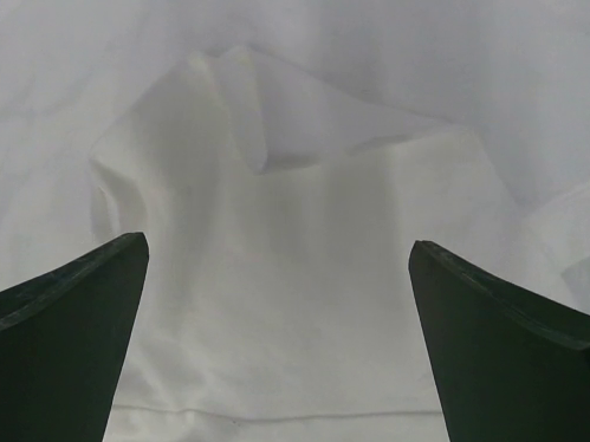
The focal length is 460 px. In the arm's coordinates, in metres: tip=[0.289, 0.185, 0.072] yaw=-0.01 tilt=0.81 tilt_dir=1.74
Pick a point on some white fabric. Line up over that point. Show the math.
White fabric: pixel (507, 27)
Going straight down, the gripper lands at: (301, 226)
Gap right in the image ~ 0.081 m
Gap up in the image ~ 0.083 m
Image right, in the arm's axes = (cos(yaw), sin(yaw)) = (cos(-0.01), sin(-0.01)) = (1.000, -0.010)
Image up, in the arm's axes = (-sin(yaw), cos(yaw)) = (0.010, 1.000)
Move = gap right * image right + gap up * image up = 0.081 * (1.000, -0.010) + 0.083 * (0.010, 1.000) = (0.082, 0.082) m
Target = tip + move = (0.289, 0.185) + (0.082, 0.082) = (0.371, 0.267) m
Length of the move = sqrt(0.082**2 + 0.082**2) = 0.116 m
Lined up before moving (within 0.02 m)? 0.116 >= 0.02, so no
